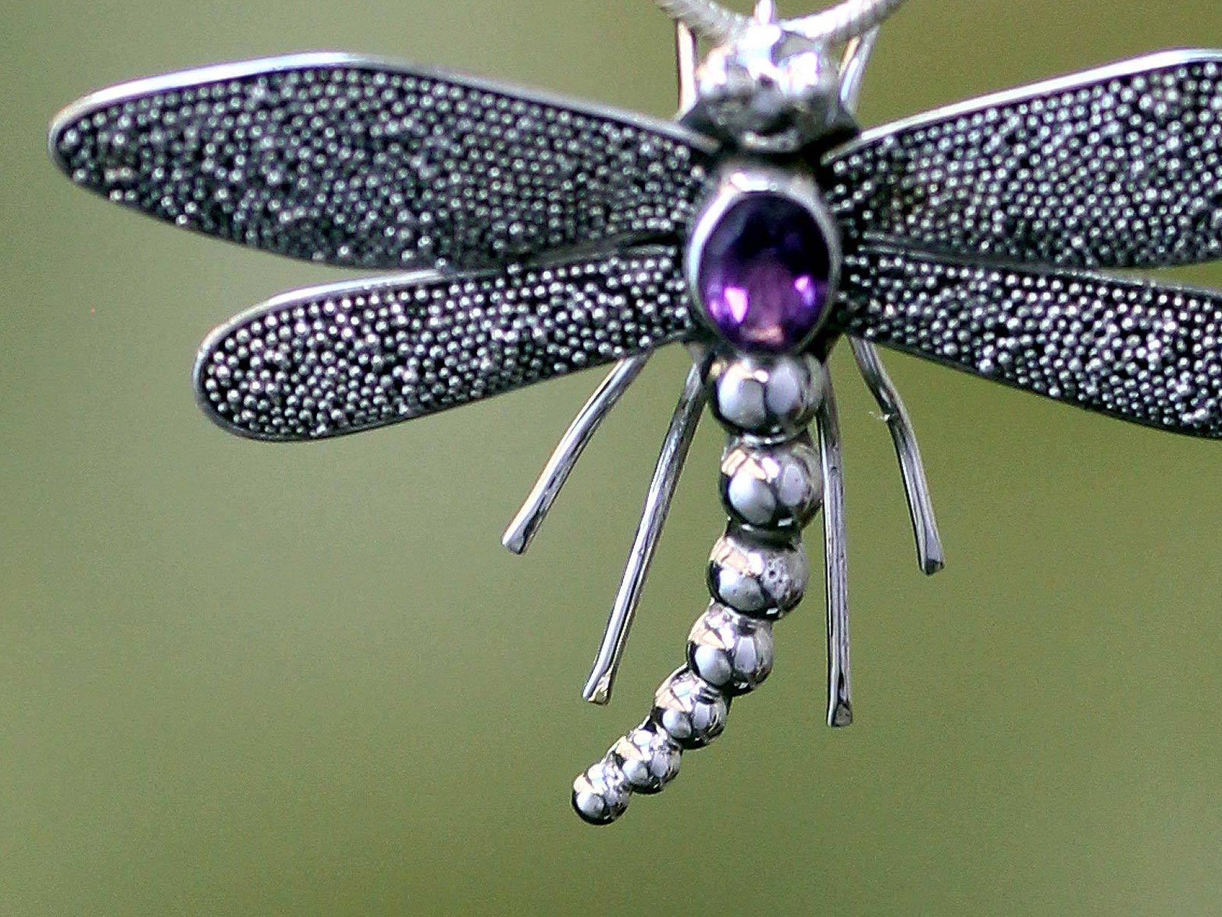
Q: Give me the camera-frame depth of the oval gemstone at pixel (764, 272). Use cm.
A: About 8.9 centimeters
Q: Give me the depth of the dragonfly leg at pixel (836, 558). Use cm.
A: About 9.6 centimeters
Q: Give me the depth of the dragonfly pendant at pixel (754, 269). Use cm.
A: About 8.9 centimeters
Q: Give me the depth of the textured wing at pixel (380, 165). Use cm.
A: About 8.8 centimeters
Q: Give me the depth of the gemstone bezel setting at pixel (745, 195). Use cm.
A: About 8.8 centimeters
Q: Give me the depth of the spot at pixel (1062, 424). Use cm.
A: About 12.0 centimeters
